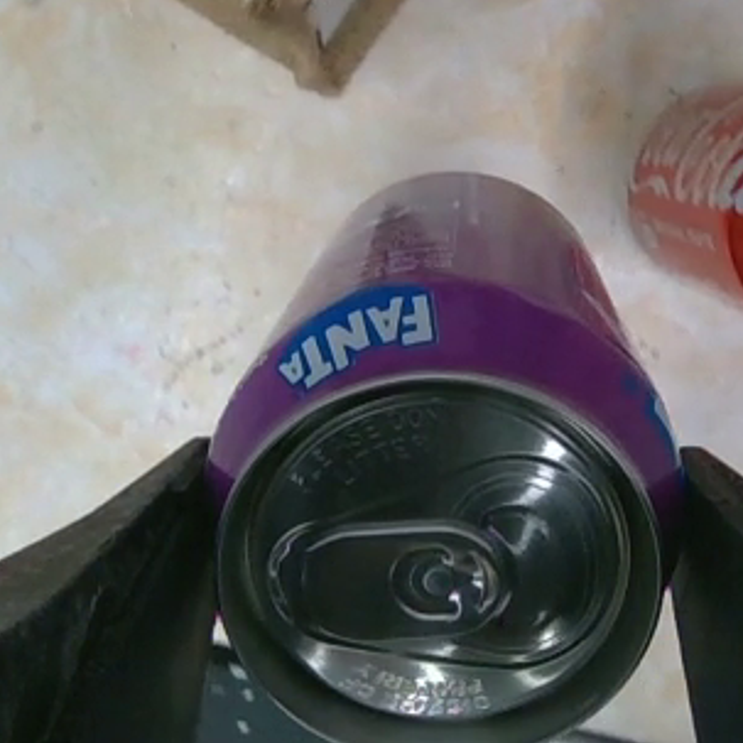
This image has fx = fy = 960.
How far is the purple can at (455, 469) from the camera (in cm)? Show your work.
Physical size ≈ 5.9 cm
Endpoints: (212, 469), (680, 469)
Size in the image = 680 - 212 = 468 px
Distance = focal length * physical size / size in the image = 960 * 5.9 / 468 = 12.1 cm
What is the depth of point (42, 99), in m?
0.289
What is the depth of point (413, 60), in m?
0.297
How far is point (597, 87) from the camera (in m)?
0.303
